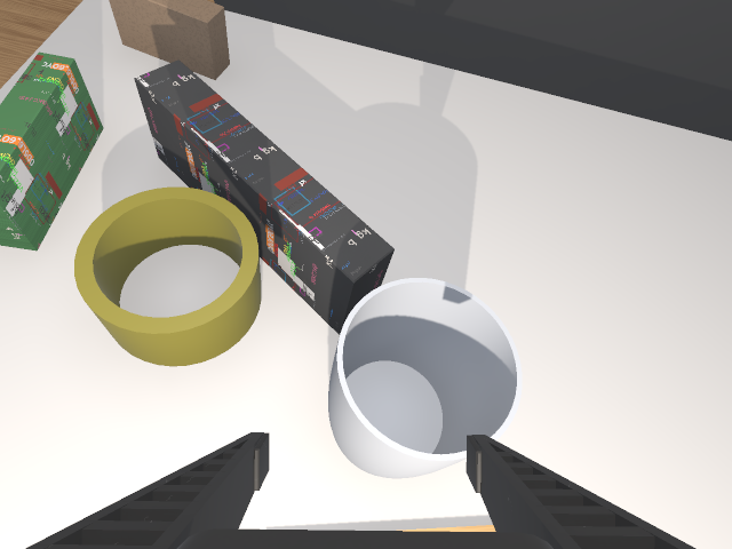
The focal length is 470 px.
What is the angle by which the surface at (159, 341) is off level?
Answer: 90 degrees
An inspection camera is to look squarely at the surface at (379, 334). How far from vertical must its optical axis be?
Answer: 86 degrees
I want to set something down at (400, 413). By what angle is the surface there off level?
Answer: 0 degrees
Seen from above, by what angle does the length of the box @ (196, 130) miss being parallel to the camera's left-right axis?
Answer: 44 degrees
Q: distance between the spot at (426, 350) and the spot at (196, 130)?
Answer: 18.4 centimeters
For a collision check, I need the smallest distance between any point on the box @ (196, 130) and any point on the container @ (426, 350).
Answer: 1.8 centimeters
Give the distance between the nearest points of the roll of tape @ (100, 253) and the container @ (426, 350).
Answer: 6.0 centimeters
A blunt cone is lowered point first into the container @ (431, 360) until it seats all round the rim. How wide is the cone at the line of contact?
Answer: 7.4 centimeters
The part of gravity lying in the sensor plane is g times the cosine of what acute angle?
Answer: 58 degrees
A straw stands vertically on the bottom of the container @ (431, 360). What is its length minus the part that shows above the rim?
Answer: 9.0 centimeters
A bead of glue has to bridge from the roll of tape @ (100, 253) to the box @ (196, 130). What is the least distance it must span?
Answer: 0.6 centimeters
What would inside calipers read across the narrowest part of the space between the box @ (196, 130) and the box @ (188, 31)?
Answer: 7.0 centimeters
